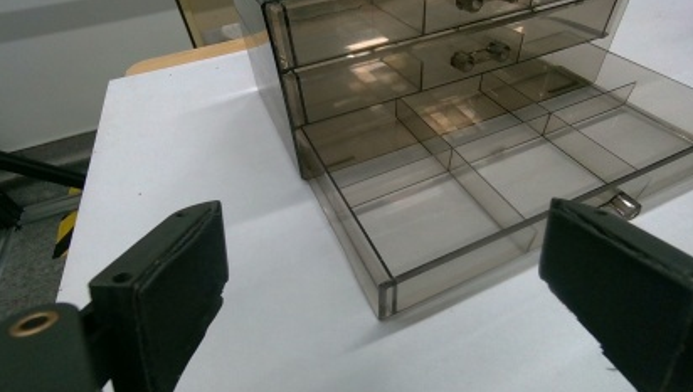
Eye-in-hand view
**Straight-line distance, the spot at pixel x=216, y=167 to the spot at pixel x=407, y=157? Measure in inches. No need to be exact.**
5 inches

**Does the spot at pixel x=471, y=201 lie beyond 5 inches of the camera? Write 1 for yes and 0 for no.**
1

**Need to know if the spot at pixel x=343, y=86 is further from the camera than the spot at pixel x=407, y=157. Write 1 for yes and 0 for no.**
0

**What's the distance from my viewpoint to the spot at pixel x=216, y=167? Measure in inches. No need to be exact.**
10 inches

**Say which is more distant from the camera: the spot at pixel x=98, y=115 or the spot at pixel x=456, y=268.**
The spot at pixel x=98, y=115

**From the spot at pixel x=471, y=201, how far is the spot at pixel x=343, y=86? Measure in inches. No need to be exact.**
4 inches

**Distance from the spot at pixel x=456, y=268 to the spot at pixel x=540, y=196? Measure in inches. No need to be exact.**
3 inches

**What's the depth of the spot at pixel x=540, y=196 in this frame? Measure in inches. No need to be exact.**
8 inches

